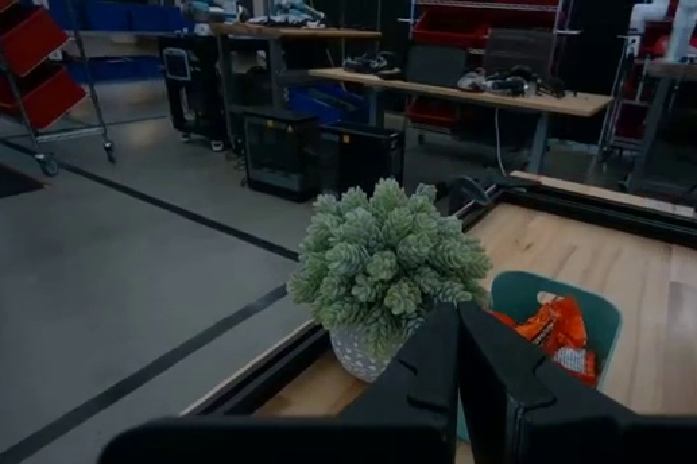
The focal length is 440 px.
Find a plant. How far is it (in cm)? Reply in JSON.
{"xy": [390, 261], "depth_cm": 27.2}
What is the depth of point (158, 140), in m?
3.883
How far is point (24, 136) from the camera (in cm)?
359.3
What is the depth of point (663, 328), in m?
0.424
